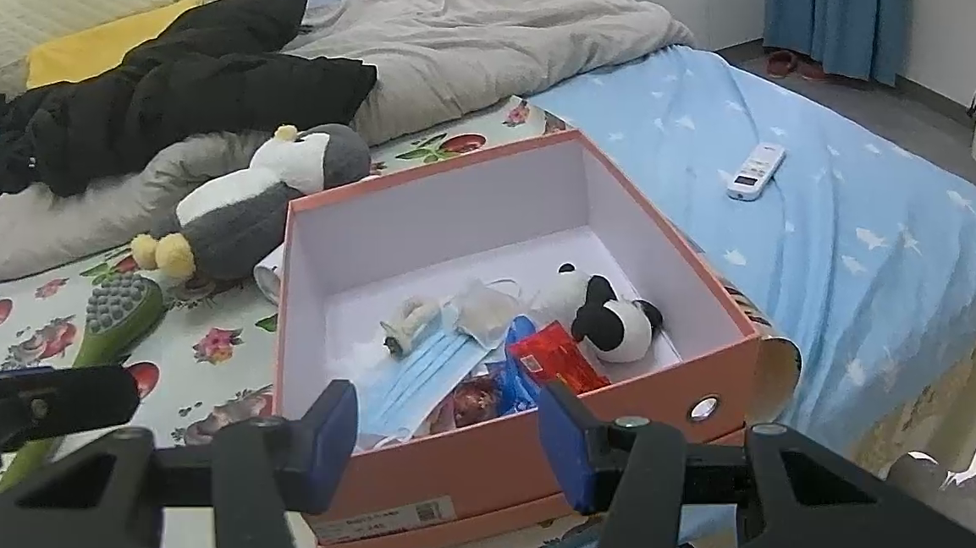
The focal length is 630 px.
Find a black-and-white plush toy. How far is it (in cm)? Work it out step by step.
Pixel: (617, 330)
Edges: (580, 306), (650, 345)
Size in the image = sqrt((650 - 580)^2 + (345 - 306)^2) = 80 px
Real size ≈ 6.6 cm
Distance from the camera = focal length * real size / size in the image = 630 * 6.6 / 80 = 52.0 cm
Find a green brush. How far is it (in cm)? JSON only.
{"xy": [124, 311], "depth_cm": 65.8}
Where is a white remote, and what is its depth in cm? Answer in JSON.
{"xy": [749, 181], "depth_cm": 69.3}
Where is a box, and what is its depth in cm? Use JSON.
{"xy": [504, 212], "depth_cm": 66.6}
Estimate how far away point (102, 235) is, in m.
0.851
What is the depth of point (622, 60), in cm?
107.1
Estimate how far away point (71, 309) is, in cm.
74.4
